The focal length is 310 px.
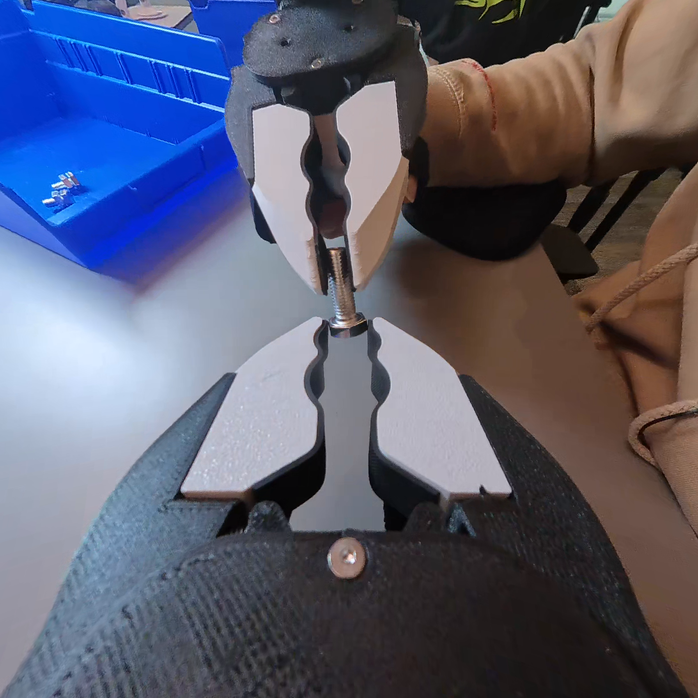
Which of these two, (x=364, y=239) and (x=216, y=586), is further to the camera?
(x=364, y=239)

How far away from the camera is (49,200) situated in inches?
11.18

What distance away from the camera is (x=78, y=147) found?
356 millimetres

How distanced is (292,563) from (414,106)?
0.529 ft

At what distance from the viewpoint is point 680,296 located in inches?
7.62

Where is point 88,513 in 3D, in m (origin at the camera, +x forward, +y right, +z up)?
(0.164, -0.134, -0.085)

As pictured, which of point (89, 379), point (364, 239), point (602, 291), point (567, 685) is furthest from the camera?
point (602, 291)

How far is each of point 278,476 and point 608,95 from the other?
37.1cm

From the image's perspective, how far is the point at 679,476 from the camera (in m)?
0.167

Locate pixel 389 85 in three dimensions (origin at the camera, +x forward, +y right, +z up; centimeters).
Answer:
(13.4, 1.8, 11.5)

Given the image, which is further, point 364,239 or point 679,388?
point 679,388

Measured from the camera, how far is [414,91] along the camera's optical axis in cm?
13.2

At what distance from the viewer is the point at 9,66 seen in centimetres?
34.0

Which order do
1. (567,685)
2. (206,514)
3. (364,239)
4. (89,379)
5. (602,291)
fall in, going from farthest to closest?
1. (602,291)
2. (89,379)
3. (364,239)
4. (206,514)
5. (567,685)

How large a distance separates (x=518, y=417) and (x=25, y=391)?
31.0 cm

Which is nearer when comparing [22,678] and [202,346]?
[22,678]

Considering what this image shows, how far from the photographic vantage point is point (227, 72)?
27.8 centimetres

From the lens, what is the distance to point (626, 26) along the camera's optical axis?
0.769 feet

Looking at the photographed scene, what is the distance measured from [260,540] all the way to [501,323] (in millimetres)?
232

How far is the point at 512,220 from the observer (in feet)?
0.919

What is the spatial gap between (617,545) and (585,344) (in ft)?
0.422

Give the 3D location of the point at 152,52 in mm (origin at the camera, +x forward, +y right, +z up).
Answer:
(299, -190, 288)

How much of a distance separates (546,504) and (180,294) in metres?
0.261
